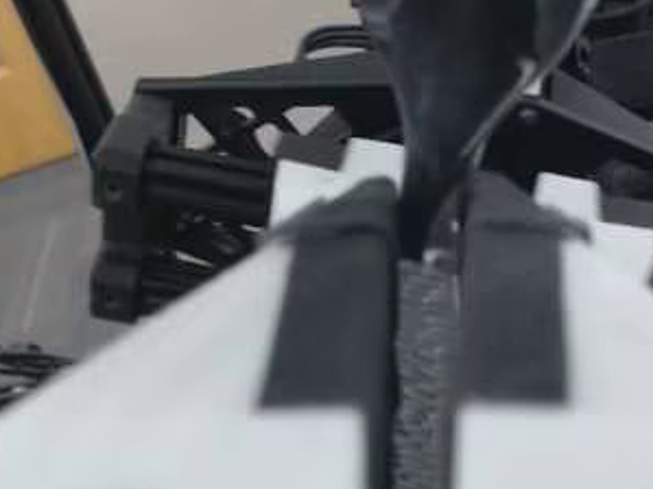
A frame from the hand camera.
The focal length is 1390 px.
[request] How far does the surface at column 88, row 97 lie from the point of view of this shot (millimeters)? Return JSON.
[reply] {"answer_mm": 765}
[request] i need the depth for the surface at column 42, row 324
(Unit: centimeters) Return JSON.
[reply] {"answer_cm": 275.7}
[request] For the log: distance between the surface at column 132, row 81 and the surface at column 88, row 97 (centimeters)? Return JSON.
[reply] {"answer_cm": 2.9}
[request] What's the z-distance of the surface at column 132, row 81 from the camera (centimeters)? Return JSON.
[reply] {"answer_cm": 78.2}
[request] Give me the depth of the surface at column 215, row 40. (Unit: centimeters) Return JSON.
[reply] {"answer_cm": 78.2}
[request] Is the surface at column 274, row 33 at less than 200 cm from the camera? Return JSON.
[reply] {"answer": true}
